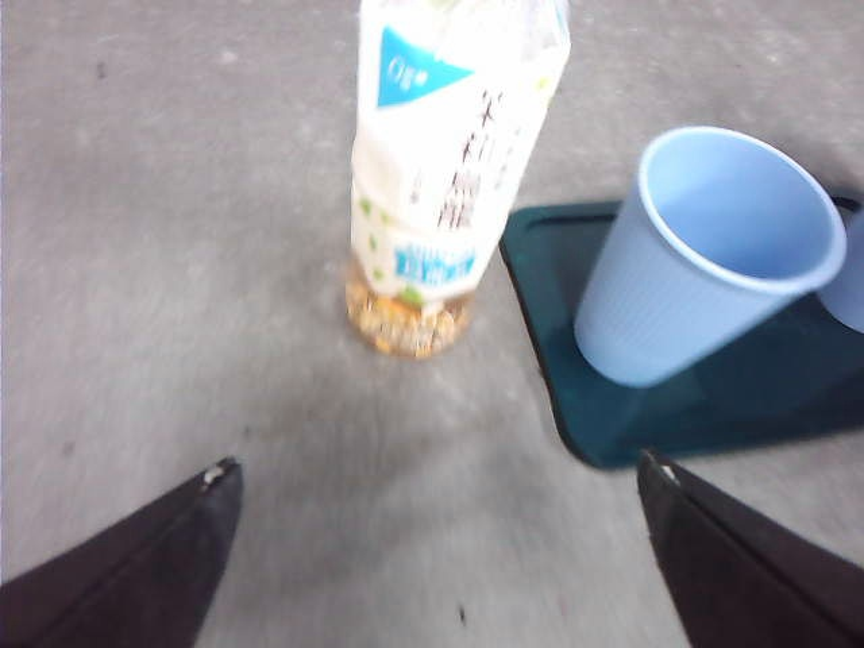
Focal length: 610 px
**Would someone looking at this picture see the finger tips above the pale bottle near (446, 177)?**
No.

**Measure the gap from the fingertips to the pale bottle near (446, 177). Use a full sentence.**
Measured from the fingertips, the pale bottle near (446, 177) is 11.4 centimeters away.

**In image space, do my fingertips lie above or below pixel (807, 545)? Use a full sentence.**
In the image, the fingertips are above pixel (807, 545).

